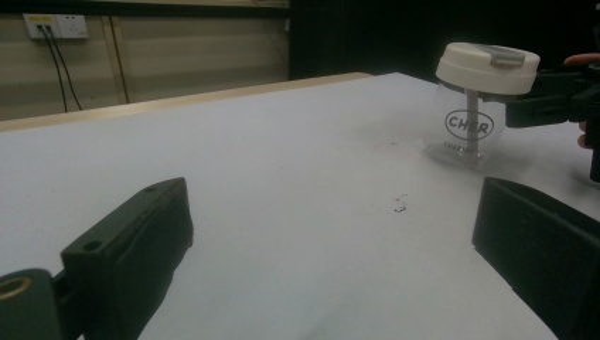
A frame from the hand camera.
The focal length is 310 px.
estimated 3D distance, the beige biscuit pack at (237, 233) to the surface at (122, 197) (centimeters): not visible
